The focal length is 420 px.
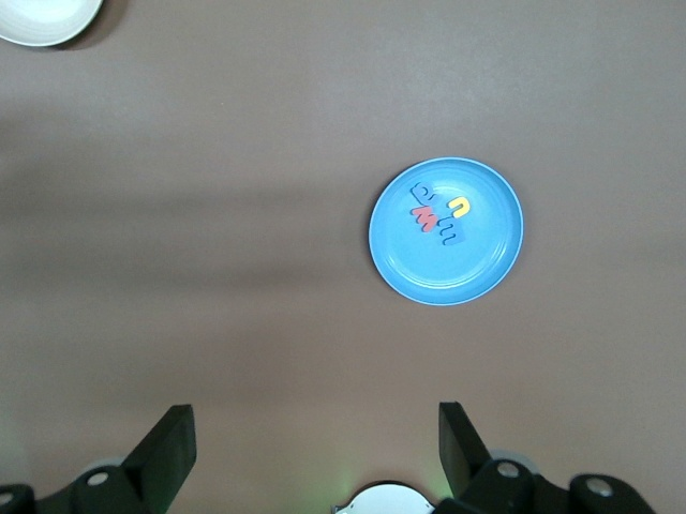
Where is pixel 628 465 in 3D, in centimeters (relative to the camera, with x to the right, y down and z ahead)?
(45.2, 33.0, 65.5)

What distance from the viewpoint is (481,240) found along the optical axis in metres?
0.55

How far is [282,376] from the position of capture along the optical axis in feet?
2.07

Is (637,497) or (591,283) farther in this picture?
(591,283)

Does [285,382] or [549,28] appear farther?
[285,382]

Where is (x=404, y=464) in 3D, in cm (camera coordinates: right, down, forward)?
(9.6, 33.4, 67.0)

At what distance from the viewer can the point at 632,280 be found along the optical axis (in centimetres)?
56.7

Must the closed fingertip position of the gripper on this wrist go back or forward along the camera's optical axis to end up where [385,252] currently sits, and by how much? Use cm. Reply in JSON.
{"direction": "forward", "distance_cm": 39.2}

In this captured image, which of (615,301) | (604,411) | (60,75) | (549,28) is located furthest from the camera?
(604,411)

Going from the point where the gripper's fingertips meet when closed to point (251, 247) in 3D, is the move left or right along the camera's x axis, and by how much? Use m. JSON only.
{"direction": "left", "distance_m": 0.119}

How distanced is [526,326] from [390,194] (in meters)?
0.28

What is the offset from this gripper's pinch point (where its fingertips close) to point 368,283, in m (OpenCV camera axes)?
(0.043, -0.025, 0.419)

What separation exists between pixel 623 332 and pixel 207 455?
2.195ft

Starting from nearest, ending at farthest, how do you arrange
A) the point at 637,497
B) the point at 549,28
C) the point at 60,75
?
the point at 637,497 → the point at 549,28 → the point at 60,75

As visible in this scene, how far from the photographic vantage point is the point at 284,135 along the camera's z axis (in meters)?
0.53

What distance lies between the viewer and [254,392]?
0.64 metres

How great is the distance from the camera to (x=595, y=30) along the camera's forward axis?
48.1 centimetres

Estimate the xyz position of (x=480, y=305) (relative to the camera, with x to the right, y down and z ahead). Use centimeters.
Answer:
(19.1, 6.6, 58.6)

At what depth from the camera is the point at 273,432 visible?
0.66 m

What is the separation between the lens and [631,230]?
54.7 centimetres

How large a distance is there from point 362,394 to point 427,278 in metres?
0.21

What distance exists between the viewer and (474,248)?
555mm

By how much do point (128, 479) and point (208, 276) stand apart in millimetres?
504

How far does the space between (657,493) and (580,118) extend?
2.019 ft

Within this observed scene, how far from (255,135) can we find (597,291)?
0.51 meters

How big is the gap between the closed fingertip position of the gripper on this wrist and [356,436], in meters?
0.54

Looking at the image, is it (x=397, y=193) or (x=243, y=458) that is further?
(x=243, y=458)
